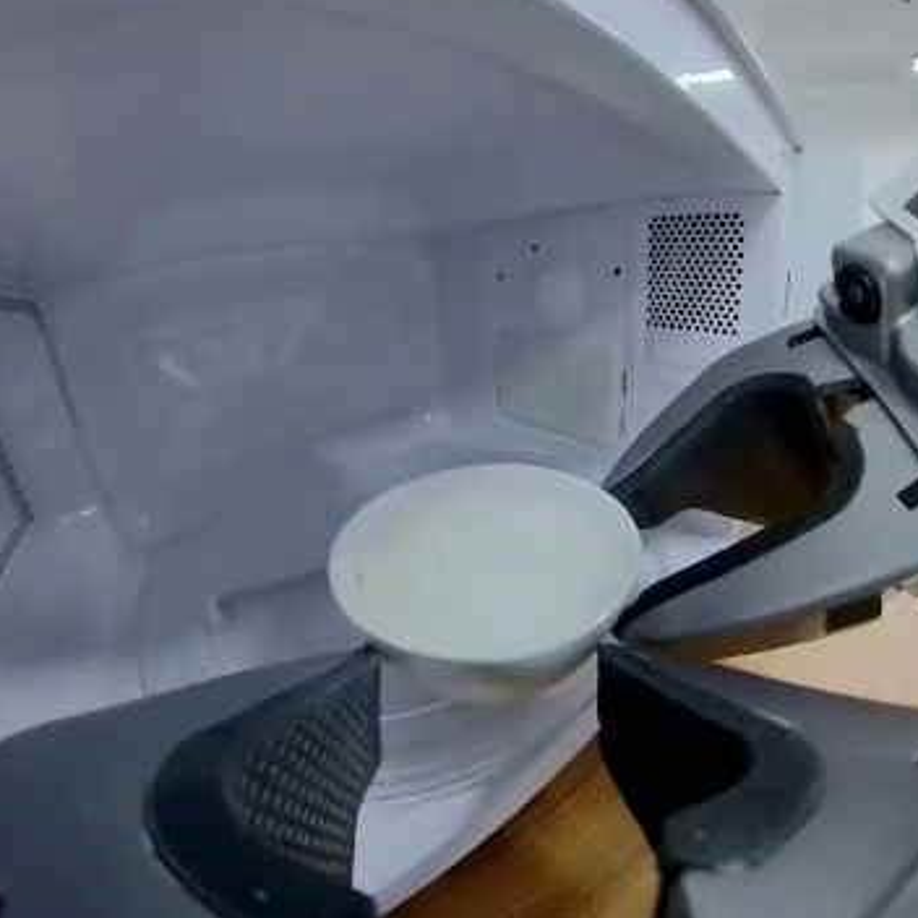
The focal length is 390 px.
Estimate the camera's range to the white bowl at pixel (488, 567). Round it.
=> Somewhere near 4 inches.
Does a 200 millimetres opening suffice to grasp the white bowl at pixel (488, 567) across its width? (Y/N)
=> Y.
